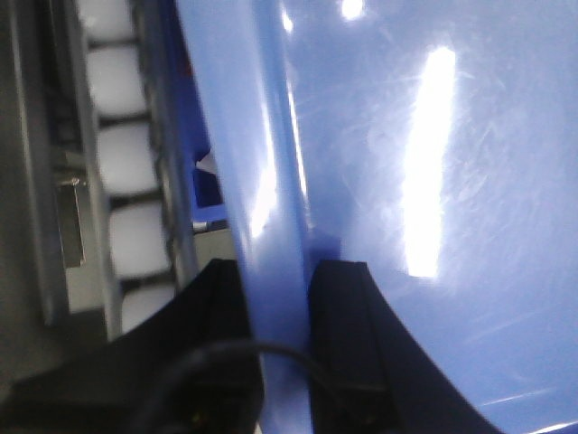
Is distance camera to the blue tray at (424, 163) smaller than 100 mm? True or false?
false
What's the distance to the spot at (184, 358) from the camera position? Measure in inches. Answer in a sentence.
The spot at (184, 358) lies at roughly 2.7 in from the camera.
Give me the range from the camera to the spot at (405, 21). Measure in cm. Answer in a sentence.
From the viewpoint of this photo, the spot at (405, 21) is 12.8 cm away.
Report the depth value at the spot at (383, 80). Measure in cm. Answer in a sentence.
Looking through the camera, the spot at (383, 80) is about 12.9 cm away.
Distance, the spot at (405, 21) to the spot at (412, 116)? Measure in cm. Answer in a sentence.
In the real scene, the spot at (405, 21) and the spot at (412, 116) are separated by 2.7 cm, point to point.
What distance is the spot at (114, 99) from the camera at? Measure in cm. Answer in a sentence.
The z-distance from the camera to the spot at (114, 99) is 18.6 cm.
